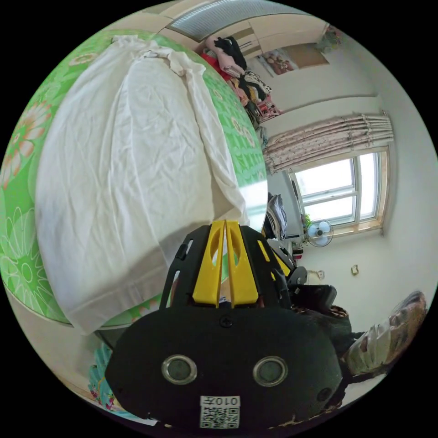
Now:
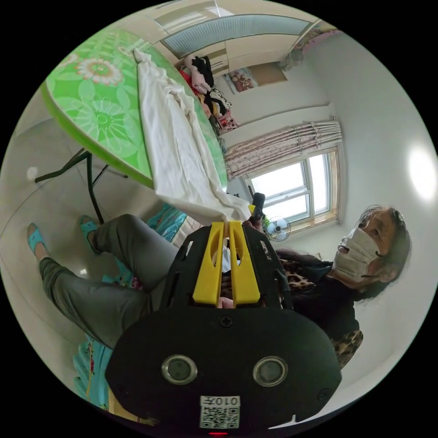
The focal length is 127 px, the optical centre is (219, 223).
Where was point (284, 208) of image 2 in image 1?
[329, 209]
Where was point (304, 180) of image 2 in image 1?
[352, 180]
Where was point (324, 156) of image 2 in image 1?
[375, 155]
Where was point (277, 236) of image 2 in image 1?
[317, 240]
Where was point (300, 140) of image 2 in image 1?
[351, 135]
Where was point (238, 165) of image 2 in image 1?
[281, 158]
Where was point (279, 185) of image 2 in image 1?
[326, 182]
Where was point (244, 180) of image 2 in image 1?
[287, 174]
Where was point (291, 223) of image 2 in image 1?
[334, 226]
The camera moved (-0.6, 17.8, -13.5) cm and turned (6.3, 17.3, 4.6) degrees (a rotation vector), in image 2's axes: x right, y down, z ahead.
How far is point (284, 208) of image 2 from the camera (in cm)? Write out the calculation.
Match in image 1: (329, 209)
Lens distortion: too large to triangulate
Depth by eye ~ 312.1 cm
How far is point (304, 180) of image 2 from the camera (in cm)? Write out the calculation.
Match in image 1: (352, 180)
Lens distortion: too large to triangulate
Depth by eye ~ 264.7 cm
